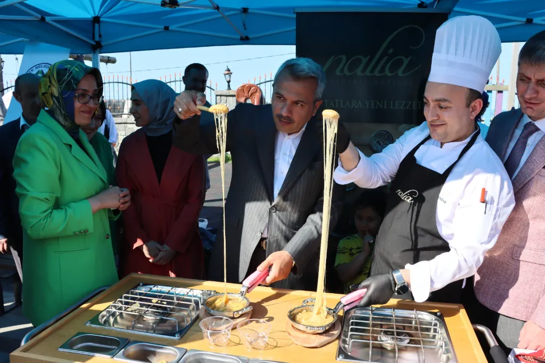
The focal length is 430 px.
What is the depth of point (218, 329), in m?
1.388
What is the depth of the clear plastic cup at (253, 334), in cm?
142.0
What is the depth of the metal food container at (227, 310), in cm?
158.0
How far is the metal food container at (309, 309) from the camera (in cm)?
147.9
